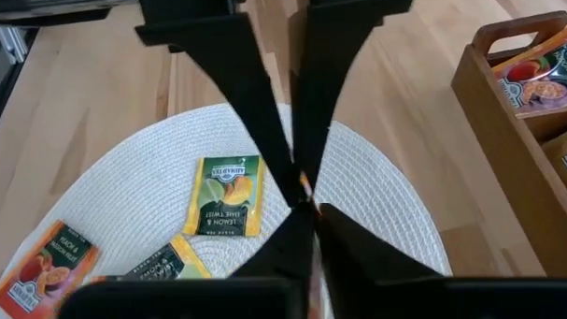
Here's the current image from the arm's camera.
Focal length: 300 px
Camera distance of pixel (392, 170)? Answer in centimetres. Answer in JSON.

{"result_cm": 25.6}

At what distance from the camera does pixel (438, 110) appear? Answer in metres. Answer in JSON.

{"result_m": 0.283}

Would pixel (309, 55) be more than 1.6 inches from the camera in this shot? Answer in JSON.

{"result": true}

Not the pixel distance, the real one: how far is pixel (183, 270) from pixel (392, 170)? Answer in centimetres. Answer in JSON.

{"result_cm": 19.0}

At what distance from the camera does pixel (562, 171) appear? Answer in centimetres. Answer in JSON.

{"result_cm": 21.8}

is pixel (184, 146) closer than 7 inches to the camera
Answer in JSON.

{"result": false}

